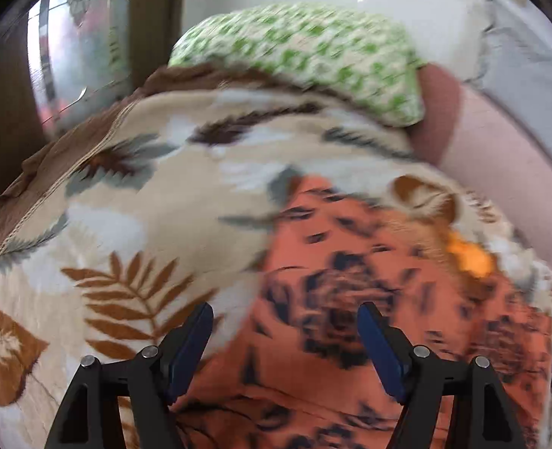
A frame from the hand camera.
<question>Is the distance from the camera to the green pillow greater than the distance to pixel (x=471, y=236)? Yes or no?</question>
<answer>Yes</answer>
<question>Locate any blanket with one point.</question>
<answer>(x=134, y=218)</answer>
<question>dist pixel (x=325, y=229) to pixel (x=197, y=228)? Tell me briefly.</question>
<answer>Somewhere around 4 in.</answer>
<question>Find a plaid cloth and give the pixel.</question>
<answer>I don't see any plaid cloth in this image.</answer>
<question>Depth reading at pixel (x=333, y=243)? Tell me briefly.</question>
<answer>Estimated at 6 in.</answer>
